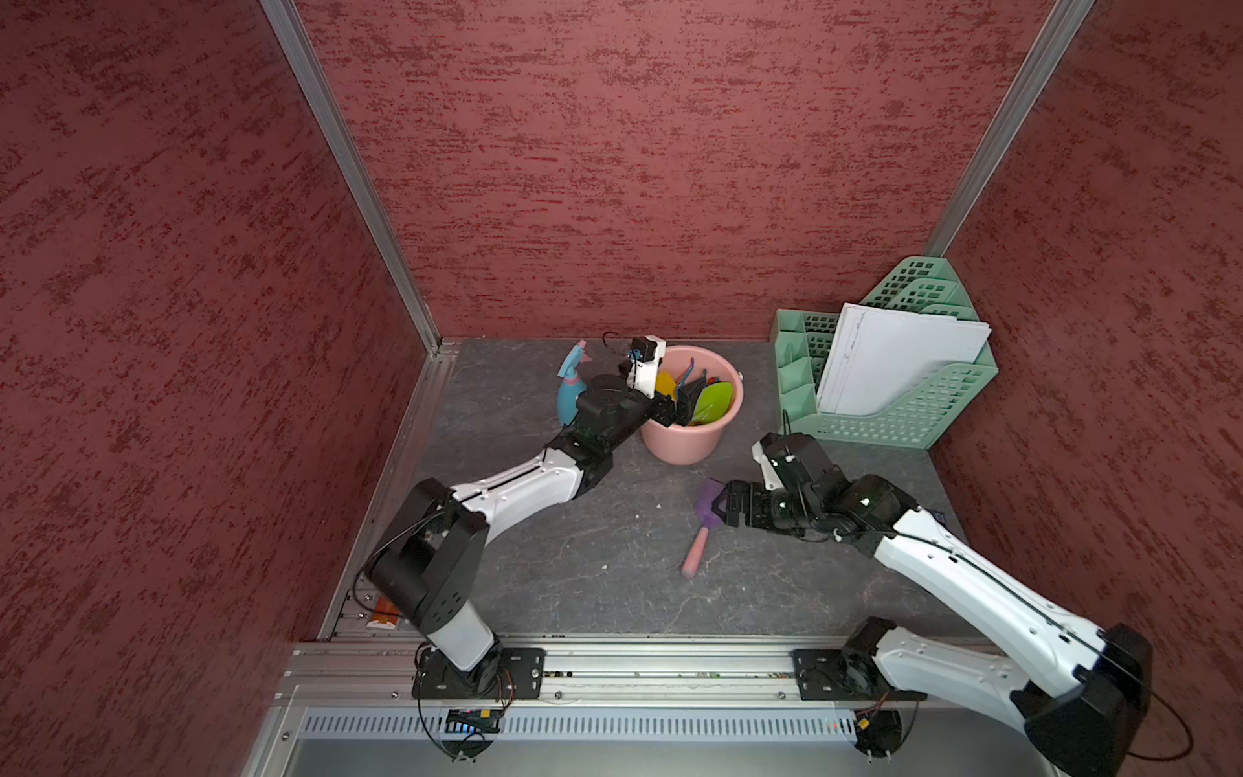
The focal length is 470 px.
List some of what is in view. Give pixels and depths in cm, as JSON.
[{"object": "white paper stack", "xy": [871, 350], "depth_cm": 92.8}, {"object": "green plastic file organizer", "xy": [923, 403], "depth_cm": 92.8}]
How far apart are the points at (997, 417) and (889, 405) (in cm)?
17.9
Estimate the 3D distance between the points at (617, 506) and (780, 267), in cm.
65.3
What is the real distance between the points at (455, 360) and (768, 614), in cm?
92.7
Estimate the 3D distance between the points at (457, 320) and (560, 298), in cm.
28.5
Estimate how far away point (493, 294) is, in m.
1.16
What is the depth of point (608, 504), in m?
0.95
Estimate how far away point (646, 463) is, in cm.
100.1
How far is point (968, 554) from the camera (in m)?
0.48
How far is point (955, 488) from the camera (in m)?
0.98
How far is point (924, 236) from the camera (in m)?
1.03
